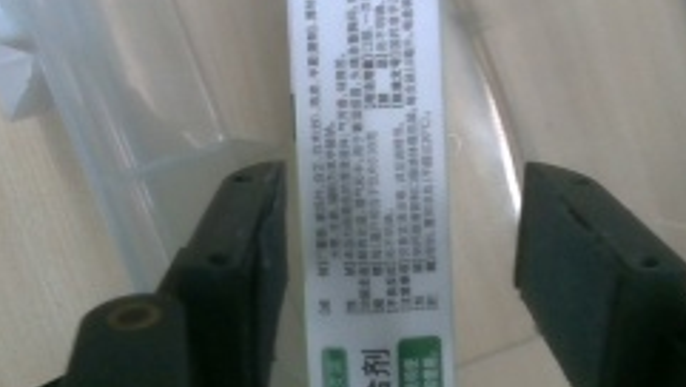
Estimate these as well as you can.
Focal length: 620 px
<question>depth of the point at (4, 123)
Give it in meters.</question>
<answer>The depth is 0.209 m.</answer>
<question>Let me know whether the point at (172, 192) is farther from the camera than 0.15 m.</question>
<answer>yes</answer>
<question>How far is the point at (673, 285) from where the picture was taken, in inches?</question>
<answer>Roughly 2.8 in.</answer>
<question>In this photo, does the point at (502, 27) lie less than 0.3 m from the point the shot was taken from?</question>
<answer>yes</answer>
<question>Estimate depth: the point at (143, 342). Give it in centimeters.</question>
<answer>Approximately 6.4 cm.</answer>
